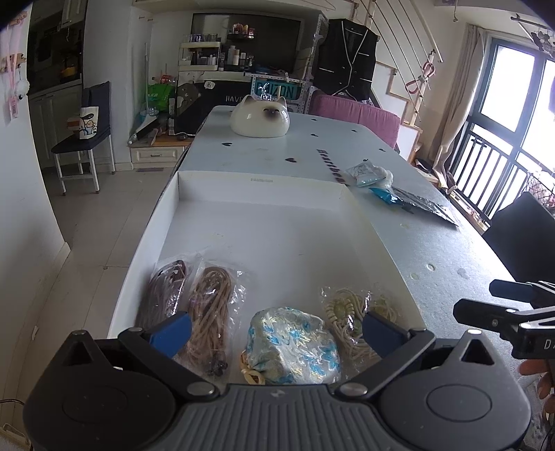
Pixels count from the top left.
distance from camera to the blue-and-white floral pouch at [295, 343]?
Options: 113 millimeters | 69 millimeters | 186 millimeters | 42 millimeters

186 millimeters

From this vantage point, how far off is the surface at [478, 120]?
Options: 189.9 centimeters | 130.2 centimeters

189.9 centimeters

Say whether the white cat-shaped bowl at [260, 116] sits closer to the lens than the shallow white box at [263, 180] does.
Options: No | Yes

No

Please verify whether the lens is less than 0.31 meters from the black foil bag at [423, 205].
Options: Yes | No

No

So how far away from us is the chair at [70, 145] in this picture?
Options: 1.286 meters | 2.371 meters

1.286 meters

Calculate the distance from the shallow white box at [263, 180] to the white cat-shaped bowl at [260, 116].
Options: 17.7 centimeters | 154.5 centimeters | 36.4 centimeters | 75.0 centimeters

36.4 centimeters

